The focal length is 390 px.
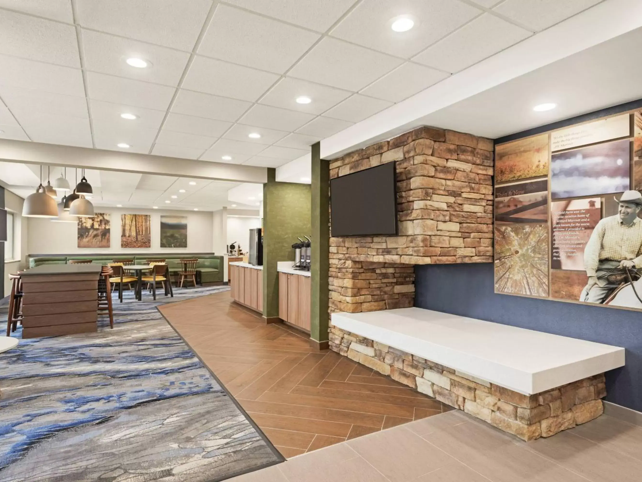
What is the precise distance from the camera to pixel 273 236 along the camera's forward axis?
610 centimetres

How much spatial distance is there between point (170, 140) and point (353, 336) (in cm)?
300

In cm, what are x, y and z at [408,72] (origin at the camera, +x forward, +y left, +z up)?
(270, -61, 116)

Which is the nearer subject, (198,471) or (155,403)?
(198,471)

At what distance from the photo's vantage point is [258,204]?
420 inches

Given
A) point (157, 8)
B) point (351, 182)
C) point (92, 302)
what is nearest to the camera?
point (157, 8)

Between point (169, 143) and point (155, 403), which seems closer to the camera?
point (155, 403)

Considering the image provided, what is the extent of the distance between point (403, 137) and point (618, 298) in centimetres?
202

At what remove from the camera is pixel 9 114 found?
361 centimetres

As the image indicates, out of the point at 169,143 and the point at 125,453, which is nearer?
the point at 125,453

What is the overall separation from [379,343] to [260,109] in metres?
2.42

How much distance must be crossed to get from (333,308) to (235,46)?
2969 mm

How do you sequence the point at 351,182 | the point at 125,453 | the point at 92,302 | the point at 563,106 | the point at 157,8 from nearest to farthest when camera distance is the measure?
the point at 157,8 < the point at 125,453 < the point at 563,106 < the point at 351,182 < the point at 92,302

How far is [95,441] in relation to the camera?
250 centimetres

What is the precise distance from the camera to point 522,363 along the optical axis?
7.61ft

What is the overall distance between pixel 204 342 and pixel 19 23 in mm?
3771

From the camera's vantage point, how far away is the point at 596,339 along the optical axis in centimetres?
281

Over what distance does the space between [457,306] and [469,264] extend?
454 millimetres

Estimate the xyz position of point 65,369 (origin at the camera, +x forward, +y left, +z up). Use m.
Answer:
(3.95, 2.54, -1.28)

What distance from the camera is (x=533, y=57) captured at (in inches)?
87.6

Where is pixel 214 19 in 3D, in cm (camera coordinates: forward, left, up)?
(209, 56, 117)

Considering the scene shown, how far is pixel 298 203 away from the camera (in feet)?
20.6

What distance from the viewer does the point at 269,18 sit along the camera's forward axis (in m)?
2.08
